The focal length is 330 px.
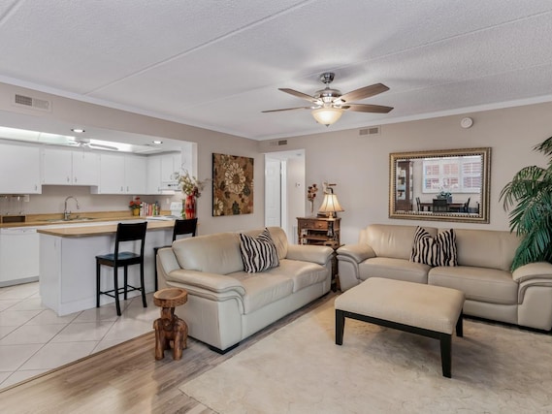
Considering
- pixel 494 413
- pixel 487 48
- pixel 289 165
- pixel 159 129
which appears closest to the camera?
pixel 494 413

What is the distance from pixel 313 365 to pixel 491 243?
2.78 m

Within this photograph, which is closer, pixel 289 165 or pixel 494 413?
pixel 494 413

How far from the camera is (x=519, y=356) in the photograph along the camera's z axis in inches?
112

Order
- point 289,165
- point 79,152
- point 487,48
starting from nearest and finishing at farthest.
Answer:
point 487,48, point 79,152, point 289,165

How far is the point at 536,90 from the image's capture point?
369 cm

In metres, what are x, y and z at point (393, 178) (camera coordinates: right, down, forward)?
(1.73, -0.42, 4.95)

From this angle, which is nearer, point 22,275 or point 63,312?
point 63,312

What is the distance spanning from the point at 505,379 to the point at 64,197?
676cm

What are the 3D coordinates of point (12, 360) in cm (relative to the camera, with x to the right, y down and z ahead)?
(-215, 125, 260)

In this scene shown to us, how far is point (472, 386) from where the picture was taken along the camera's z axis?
2.38 meters

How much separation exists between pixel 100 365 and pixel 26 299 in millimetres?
2397

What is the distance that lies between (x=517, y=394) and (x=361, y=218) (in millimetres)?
3188

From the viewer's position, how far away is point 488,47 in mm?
2619

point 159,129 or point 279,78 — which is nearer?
point 279,78

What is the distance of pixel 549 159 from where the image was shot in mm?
3953

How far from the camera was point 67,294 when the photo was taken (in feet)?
11.9

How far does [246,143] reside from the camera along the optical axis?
6128mm

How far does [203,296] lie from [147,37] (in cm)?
208

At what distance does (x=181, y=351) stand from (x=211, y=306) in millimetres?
437

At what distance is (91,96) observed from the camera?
12.2 feet

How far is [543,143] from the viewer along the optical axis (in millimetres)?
3862

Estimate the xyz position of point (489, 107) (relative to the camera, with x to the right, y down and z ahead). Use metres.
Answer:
(2.65, -1.25, 4.22)
